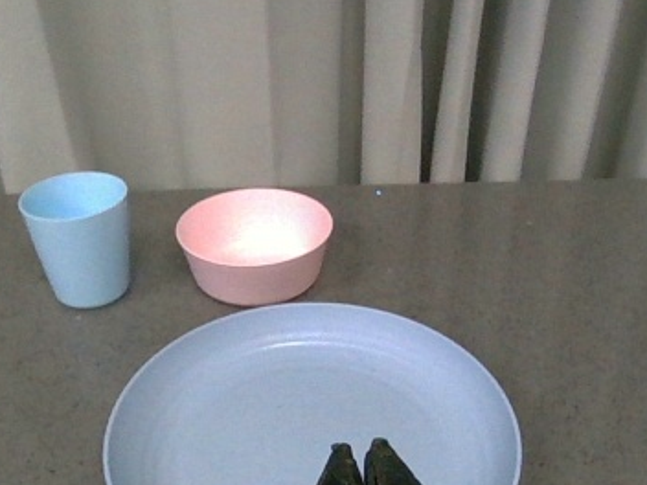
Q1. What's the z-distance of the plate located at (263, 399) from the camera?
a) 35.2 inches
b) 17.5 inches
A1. b) 17.5 inches

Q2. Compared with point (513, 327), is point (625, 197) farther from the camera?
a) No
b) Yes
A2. b) Yes

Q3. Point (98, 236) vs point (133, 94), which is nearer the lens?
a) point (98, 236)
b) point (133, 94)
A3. a) point (98, 236)

